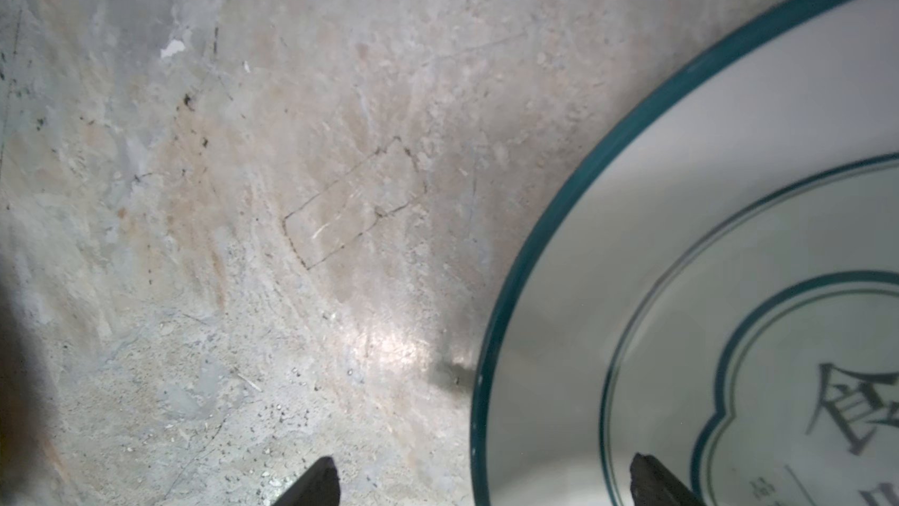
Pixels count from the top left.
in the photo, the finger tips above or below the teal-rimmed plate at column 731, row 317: below
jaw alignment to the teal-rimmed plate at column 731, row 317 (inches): 2.6 to the right; 1.4 up
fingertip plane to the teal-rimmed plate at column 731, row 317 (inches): 0.7
